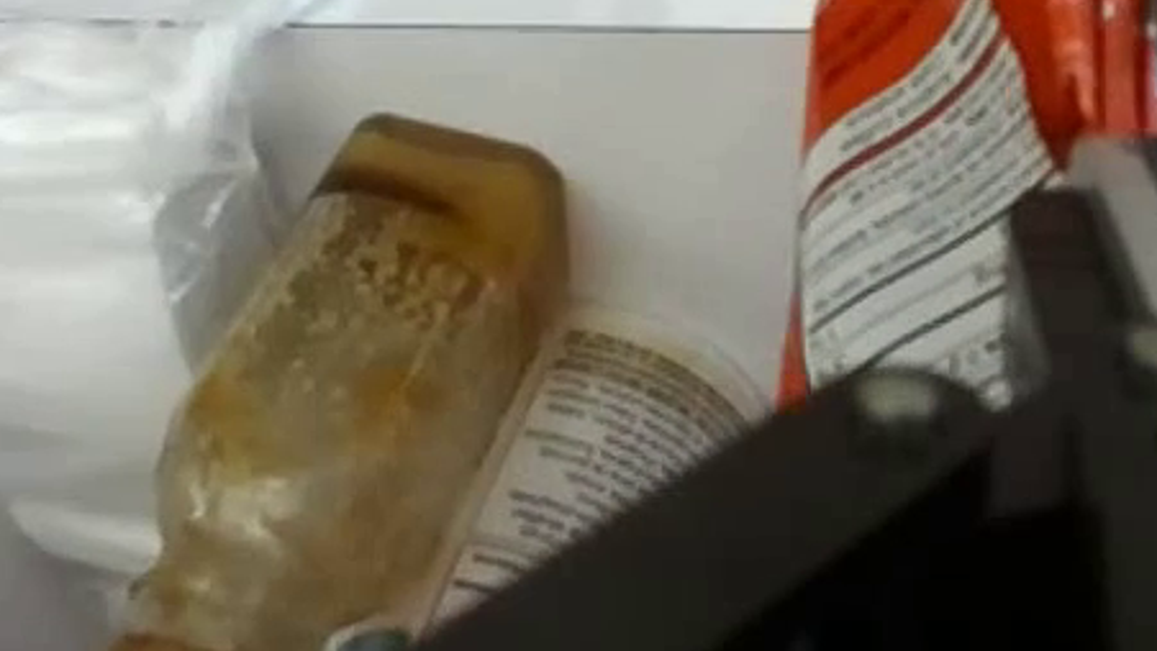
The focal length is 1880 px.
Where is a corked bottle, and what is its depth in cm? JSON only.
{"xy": [355, 390], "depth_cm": 29.0}
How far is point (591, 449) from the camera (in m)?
0.321
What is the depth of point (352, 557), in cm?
28.4
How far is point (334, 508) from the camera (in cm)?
28.2
